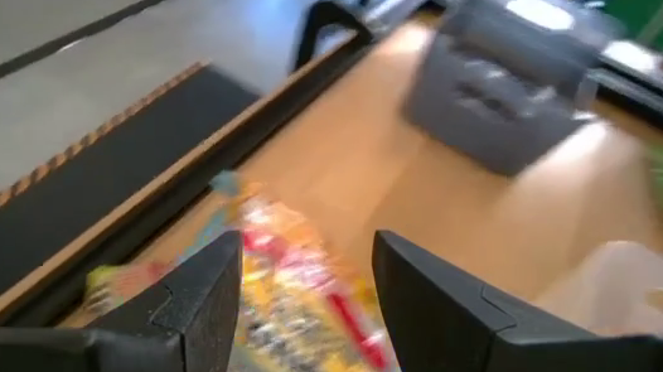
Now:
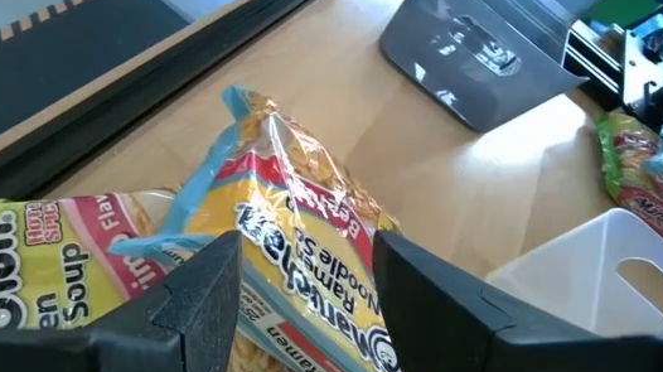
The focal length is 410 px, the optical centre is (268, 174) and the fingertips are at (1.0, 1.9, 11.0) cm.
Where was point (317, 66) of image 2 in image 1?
[343, 137]
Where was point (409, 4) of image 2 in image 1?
[424, 70]
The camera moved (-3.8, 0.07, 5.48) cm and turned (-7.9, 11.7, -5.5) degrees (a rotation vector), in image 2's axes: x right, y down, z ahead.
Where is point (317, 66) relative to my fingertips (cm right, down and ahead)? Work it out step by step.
Same point in image 1: (343, 137)
Lens distortion: small
Without the rotation = (343, 137) rotated by (7.9, -11.7, 5.5) degrees = (265, 83)
Shift in x = 265 − 317 = -52 px
Pixels from centre = 265 − 268 = -3 px
Depth = (focal length × move right − pixels from centre × move ahead) ÷ shift = (410 × (-3.8) − (-3) × 5.48) ÷ (-52) = (-1558 − (-16.44)) ÷ (-52) = -1541.56 ÷ (-52) = 29.6 cm
Right of the camera = (x − centre x) × depth ÷ focal length = (317 − 268) × 29.6 ÷ 410 = 3.5 cm
Down from the camera = (y − centre y) × depth ÷ focal length = (66 − 174) × 29.6 ÷ 410 = -7.8 cm
From the fingertips = (right, down, depth) − fingertips = (3.5, -7.8, 29.6) − (1.0, 1.9, 11.0) = (2.5, -9.7, 18.6) cm
Between the fingers? no
